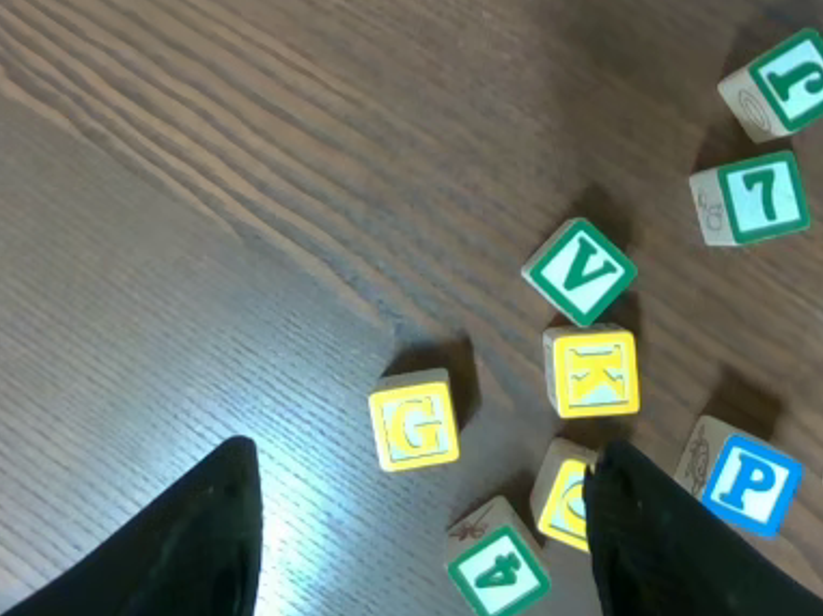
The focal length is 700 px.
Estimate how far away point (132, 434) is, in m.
0.30
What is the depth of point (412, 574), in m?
0.29
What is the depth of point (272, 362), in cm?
29.4
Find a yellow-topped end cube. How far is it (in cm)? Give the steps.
Position in the image: (410, 399)
Edge pixels: (406, 376), (421, 465)
Apparent size = √((421 - 406)² + (465 - 376)²) = 90 px
Real size ≈ 3.3 cm
Depth = focal length · real size / apparent size = 700 · 3.3 / 90 = 25.7 cm
